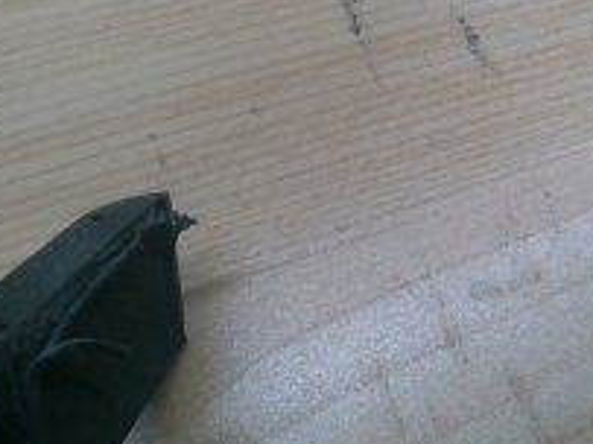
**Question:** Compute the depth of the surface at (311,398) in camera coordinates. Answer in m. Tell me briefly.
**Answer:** The distance from the camera to the surface at (311,398) is 0.100 m.

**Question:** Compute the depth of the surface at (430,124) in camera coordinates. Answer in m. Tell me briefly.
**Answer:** The distance from the camera to the surface at (430,124) is 0.117 m.

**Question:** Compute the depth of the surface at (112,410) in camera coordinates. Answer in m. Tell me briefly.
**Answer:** The distance from the camera to the surface at (112,410) is 0.077 m.

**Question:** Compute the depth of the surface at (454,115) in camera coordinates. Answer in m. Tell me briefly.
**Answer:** The distance from the camera to the surface at (454,115) is 0.117 m.

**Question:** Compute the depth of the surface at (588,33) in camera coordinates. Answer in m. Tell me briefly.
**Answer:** The distance from the camera to the surface at (588,33) is 0.121 m.

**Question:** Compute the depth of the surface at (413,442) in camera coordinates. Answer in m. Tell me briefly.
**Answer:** The distance from the camera to the surface at (413,442) is 0.095 m.

